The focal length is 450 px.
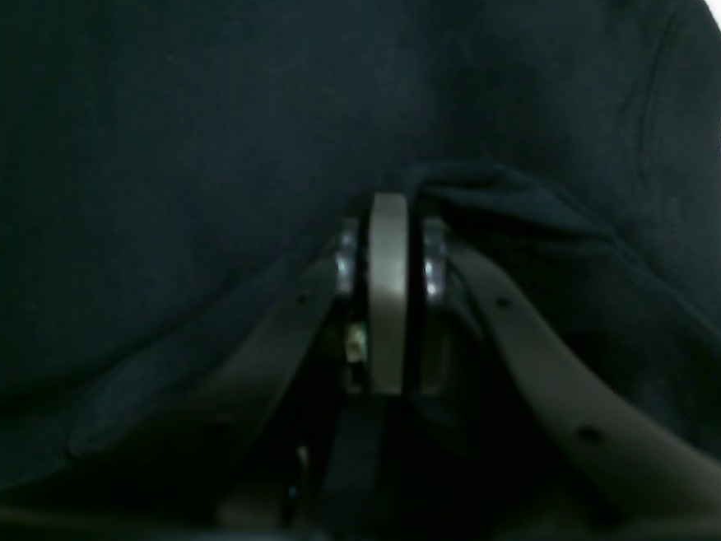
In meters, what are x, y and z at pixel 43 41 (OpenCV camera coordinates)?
(-0.144, -0.105, 0.218)

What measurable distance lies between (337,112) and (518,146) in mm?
69

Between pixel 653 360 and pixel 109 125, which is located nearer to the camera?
pixel 653 360

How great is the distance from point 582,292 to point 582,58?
0.263 feet

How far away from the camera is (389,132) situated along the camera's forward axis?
0.170 m

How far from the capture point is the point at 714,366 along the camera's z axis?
12.3 cm

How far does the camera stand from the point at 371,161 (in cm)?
17.1

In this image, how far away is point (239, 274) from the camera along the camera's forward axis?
0.592 feet

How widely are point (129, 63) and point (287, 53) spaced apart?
0.073m

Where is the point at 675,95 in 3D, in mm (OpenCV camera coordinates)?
(104, -58, 139)

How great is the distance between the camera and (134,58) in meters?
0.202

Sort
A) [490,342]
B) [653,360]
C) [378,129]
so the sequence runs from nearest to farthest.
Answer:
1. [490,342]
2. [653,360]
3. [378,129]

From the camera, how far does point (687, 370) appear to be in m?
0.126

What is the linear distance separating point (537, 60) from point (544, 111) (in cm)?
1.8

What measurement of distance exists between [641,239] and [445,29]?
0.334ft

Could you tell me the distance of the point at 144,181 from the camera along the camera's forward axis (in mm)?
193

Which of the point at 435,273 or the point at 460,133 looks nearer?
the point at 435,273

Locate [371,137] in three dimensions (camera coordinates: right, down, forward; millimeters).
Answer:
(5, -50, 171)

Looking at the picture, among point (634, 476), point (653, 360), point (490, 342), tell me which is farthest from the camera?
point (653, 360)

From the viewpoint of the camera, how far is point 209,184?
0.609ft

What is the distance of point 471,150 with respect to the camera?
160 millimetres

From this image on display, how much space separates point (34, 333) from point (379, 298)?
0.178m

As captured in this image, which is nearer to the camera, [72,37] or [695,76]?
[695,76]
